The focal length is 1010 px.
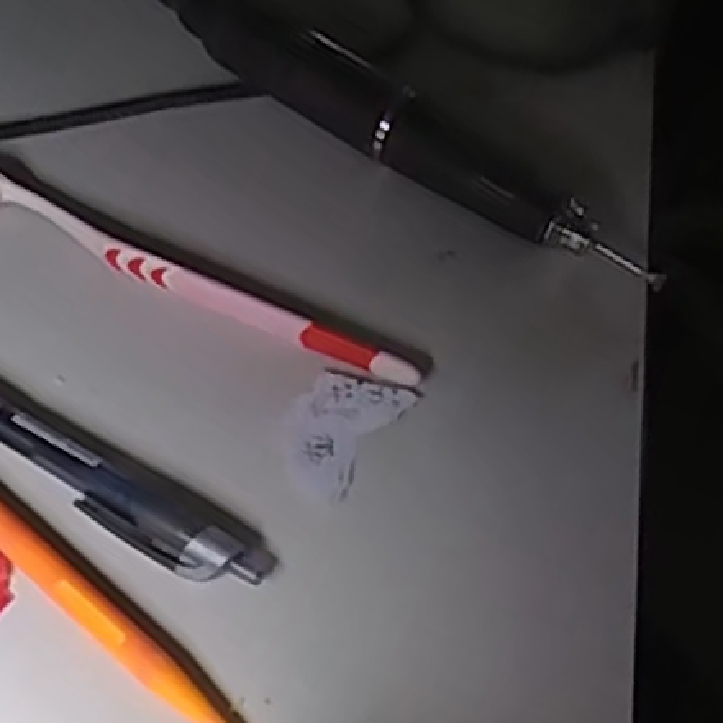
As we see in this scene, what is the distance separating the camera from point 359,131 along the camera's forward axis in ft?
1.111

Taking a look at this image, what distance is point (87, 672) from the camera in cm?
24.7

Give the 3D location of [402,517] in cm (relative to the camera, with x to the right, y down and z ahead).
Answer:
(1.1, 4.3, 27.6)

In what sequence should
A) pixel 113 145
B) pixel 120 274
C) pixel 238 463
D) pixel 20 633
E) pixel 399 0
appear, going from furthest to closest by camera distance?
pixel 399 0 > pixel 113 145 > pixel 120 274 > pixel 238 463 > pixel 20 633

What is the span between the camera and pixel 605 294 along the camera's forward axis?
31.7 centimetres

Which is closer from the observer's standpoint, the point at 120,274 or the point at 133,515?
the point at 133,515

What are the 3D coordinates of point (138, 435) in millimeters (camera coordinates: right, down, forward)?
(-62, 21, 285)

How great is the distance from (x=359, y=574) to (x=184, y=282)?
104mm

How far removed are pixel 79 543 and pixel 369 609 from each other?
0.256 ft

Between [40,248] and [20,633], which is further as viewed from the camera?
[40,248]

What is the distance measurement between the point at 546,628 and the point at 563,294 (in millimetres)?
110

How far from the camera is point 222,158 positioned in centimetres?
34.6

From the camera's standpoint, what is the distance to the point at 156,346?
0.301 meters

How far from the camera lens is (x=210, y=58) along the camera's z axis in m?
0.358

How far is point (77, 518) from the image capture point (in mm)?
268

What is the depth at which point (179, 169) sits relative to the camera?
1.128 feet

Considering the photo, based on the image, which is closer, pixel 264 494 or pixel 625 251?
pixel 264 494

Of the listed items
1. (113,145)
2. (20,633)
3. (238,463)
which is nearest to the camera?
(20,633)

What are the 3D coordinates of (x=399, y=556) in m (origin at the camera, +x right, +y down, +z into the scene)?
(0.010, 0.052, 0.269)

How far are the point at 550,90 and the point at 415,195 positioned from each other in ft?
0.233

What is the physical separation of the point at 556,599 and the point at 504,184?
5.29 inches

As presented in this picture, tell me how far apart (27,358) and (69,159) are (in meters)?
0.080

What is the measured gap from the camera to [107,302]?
309 millimetres
